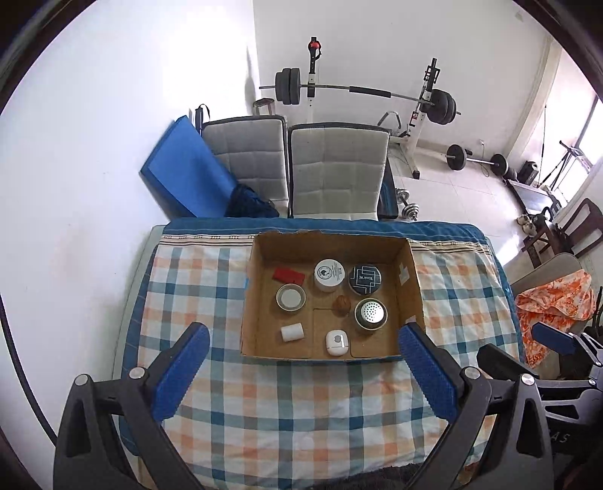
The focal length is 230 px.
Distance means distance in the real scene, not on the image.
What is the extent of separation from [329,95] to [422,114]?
2.784 feet

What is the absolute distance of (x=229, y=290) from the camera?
0.527 m

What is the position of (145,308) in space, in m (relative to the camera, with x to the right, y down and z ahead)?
(-0.407, 0.134, 0.489)

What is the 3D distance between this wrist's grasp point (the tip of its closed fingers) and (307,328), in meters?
0.370

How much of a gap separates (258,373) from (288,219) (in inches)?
15.84

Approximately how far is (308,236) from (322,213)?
0.594 meters

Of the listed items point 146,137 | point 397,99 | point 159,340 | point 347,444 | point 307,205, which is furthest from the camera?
point 397,99

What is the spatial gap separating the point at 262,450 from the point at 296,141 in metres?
0.919

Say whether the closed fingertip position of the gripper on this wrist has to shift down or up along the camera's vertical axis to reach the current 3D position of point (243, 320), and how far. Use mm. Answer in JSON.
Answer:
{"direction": "down", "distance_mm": 76}

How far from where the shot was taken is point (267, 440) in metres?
0.355

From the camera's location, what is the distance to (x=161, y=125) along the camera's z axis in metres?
0.599

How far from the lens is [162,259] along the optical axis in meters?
0.559

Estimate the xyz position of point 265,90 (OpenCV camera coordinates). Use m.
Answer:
(-0.342, -1.515, 1.698)

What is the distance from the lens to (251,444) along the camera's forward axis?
0.347 m

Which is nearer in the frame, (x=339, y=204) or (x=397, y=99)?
(x=339, y=204)

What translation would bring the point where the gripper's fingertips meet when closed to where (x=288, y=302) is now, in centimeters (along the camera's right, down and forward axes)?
(-3.0, 6.3, 35.4)

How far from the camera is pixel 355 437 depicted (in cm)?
35.2

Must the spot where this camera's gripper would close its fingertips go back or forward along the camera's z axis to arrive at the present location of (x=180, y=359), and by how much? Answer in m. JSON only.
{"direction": "back", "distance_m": 0.048}

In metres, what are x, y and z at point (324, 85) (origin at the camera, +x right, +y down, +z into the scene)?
(0.170, -1.319, 1.431)

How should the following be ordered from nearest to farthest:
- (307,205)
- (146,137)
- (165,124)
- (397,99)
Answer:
(146,137)
(165,124)
(307,205)
(397,99)

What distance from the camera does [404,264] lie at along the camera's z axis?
487mm

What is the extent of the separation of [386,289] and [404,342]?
446mm

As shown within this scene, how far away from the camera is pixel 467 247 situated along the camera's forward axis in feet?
1.840

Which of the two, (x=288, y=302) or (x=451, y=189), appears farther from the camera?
(x=451, y=189)

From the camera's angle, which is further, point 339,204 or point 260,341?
point 339,204

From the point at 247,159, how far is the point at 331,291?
72.6cm

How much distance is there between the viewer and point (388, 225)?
2.032 ft
